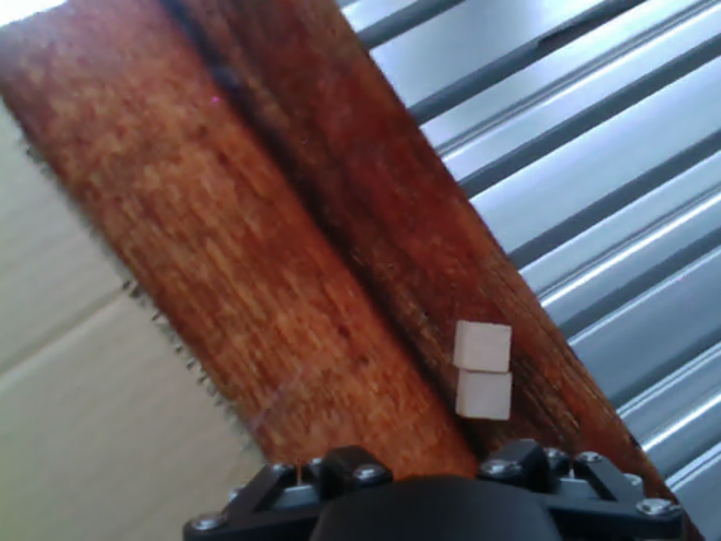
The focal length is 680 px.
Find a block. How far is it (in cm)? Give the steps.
Pixel: (482, 338)
Edges: (456, 344), (510, 349)
Span in pixels = sqrt((510 - 456)^2 + (349 - 344)^2) = 54 px
Real span ≈ 2.3 cm
Depth = focal length * real span / span in pixels = 680 * 2.3 / 54 = 29.0 cm
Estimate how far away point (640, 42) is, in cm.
32.2
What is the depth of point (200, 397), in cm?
27.8
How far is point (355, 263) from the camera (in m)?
0.296
